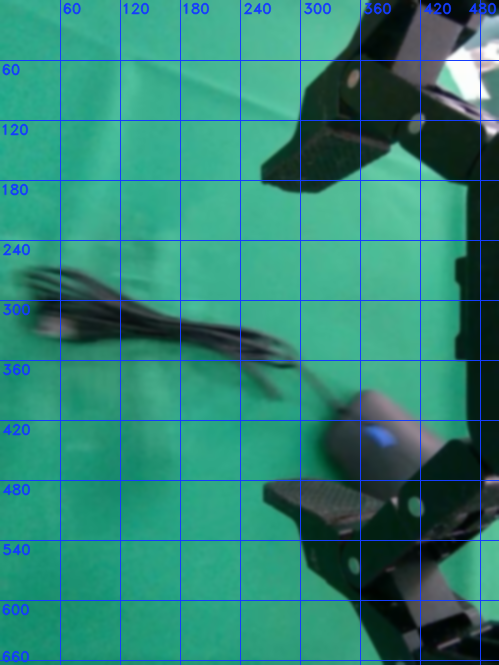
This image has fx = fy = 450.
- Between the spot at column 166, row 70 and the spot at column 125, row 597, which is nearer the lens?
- The spot at column 125, row 597.
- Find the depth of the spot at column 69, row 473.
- 22.7 cm.
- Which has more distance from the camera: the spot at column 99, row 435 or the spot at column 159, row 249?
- The spot at column 159, row 249.
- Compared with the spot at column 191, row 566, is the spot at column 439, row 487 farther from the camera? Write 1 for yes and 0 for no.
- 0
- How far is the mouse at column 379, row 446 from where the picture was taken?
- 26.4 cm.
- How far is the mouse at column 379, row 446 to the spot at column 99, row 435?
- 15.9 cm.
